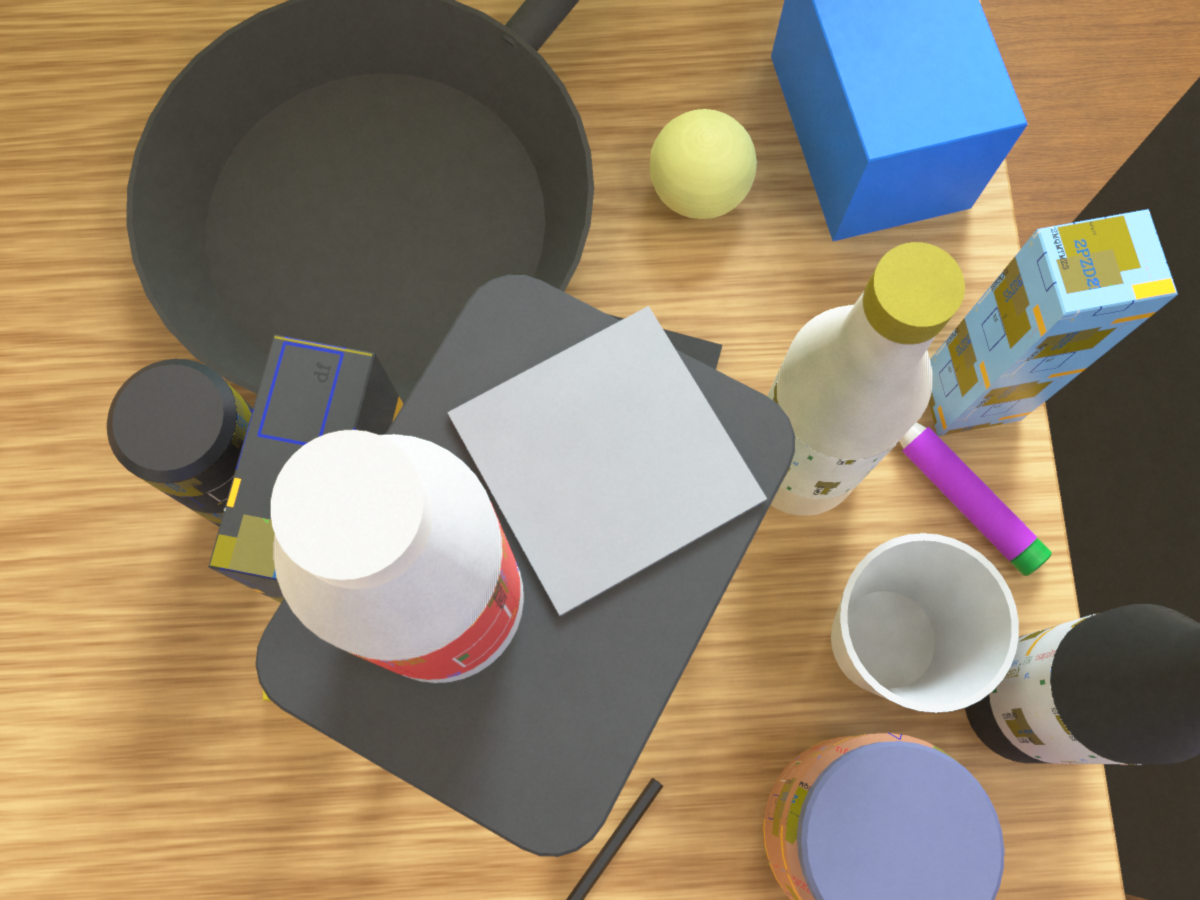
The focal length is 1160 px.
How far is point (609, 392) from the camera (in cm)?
37.6
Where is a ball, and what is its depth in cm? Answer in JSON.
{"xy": [703, 164], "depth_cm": 59.1}
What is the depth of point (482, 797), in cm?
34.6
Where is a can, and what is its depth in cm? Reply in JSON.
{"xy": [180, 432], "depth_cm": 47.1}
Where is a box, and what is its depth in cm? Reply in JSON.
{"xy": [895, 106], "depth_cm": 55.9}
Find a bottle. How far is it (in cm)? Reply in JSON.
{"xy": [395, 555], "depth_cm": 22.6}
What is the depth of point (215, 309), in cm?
61.6
